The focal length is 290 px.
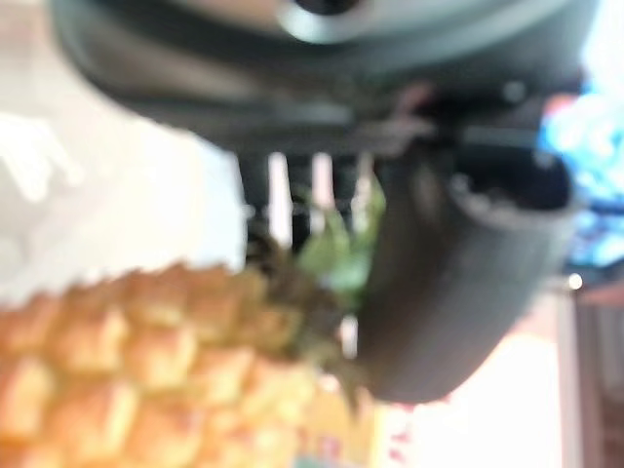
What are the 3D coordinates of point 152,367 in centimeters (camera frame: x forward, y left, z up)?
(8.3, 4.8, -3.4)

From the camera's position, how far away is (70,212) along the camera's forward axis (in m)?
0.164

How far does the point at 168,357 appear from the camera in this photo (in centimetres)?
8.5

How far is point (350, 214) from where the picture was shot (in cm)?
14.2

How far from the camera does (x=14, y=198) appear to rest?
0.136 m

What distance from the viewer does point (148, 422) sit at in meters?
0.077

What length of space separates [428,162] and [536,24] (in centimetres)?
2.3

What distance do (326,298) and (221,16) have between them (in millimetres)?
98

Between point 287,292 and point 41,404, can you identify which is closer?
point 41,404

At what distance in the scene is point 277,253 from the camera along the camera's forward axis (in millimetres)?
136

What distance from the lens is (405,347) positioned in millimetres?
73

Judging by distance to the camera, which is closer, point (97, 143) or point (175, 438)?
point (175, 438)

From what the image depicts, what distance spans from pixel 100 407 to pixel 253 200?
0.087 m

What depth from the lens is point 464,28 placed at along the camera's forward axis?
0.126 feet

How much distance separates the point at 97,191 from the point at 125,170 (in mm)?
24

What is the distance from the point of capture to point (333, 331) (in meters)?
0.110

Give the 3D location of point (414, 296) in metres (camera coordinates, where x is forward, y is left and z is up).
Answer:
(0.063, -0.019, -0.011)

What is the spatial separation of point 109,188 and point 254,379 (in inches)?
6.51

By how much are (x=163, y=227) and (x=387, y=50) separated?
23.5 centimetres

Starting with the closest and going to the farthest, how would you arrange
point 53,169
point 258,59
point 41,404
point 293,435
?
point 258,59
point 41,404
point 293,435
point 53,169

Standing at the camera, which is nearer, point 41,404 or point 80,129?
point 41,404

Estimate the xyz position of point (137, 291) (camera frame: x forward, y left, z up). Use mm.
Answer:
(96, 61, -15)

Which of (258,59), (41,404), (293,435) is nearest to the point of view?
(258,59)
